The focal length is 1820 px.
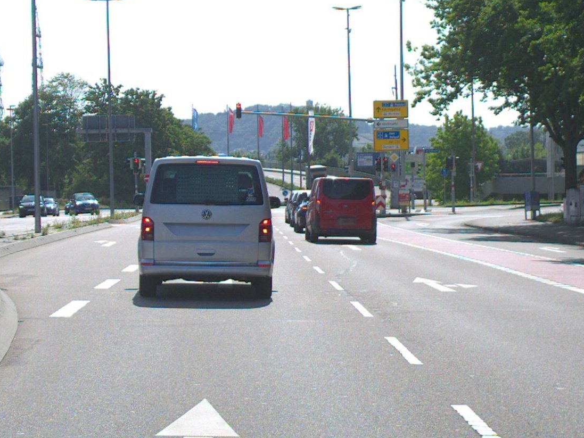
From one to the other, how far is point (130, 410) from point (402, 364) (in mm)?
4078

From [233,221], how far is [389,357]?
7.83m

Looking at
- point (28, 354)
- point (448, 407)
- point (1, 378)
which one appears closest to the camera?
point (448, 407)

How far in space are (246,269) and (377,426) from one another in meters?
12.3

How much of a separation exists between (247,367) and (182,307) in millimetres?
7663

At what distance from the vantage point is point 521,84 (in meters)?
72.7

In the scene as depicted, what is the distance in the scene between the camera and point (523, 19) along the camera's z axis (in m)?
65.1

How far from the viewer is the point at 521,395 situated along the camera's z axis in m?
13.5

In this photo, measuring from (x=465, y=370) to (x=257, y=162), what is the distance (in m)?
9.24

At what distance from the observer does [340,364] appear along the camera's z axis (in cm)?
1582

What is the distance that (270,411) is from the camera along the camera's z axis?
12.5 meters

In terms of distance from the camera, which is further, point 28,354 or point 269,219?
point 269,219

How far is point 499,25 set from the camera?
214 ft

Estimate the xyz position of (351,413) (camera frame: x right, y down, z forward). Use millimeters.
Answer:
(395, 1300, 12256)

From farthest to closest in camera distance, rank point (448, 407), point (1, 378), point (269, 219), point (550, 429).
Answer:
point (269, 219) → point (1, 378) → point (448, 407) → point (550, 429)

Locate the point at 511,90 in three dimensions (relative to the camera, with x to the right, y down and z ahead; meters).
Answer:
(8.34, -4.87, 69.45)

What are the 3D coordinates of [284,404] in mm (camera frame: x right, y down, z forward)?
(-54, 1303, 12885)

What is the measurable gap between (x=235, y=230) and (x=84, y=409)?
38.7ft

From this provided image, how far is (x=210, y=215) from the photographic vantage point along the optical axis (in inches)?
944

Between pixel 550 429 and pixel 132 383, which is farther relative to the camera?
pixel 132 383

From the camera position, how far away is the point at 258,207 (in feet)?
78.8

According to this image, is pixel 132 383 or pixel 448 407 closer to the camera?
pixel 448 407

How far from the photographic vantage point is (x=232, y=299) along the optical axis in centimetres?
2466
